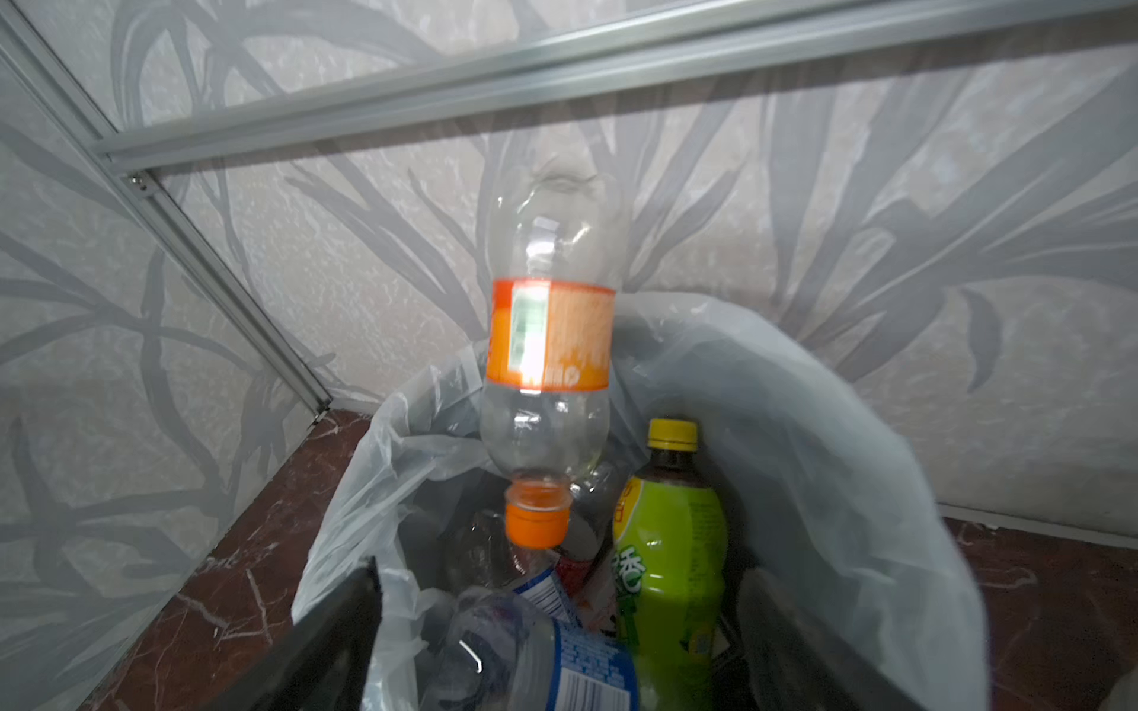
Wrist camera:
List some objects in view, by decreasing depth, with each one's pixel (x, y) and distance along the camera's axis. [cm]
1. green plastic bottle: [670, 529], 22.6 cm
2. clear plastic bottle: [501, 652], 16.9 cm
3. white trash bag: [835, 505], 15.6 cm

